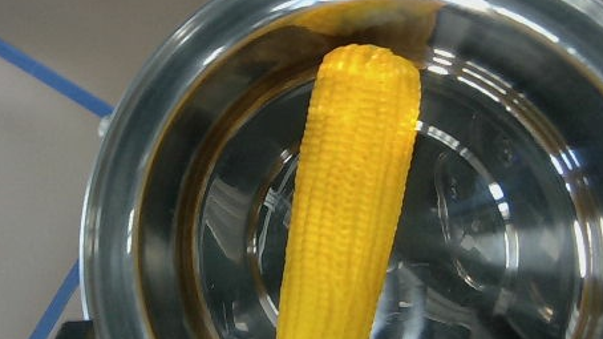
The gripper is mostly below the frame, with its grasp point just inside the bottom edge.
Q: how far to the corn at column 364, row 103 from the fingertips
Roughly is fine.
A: roughly 137 millimeters
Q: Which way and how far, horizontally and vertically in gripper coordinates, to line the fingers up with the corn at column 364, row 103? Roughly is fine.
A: right: 47 millimeters, then up: 49 millimeters
